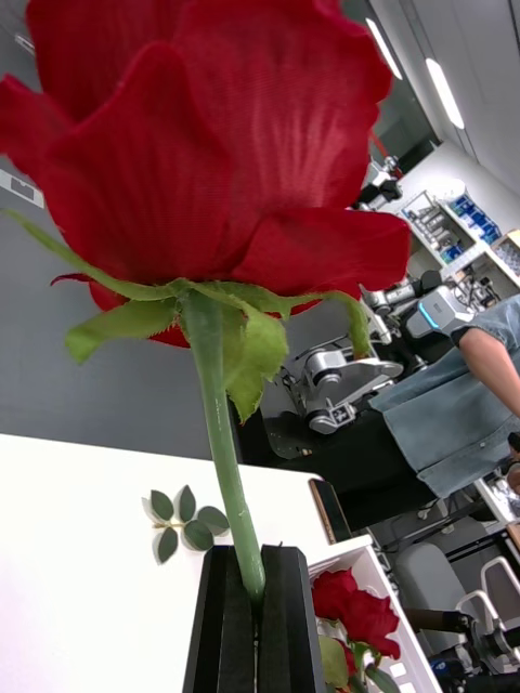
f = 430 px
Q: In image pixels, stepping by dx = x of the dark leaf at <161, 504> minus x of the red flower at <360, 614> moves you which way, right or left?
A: Left
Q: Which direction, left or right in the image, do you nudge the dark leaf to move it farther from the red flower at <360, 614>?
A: Left
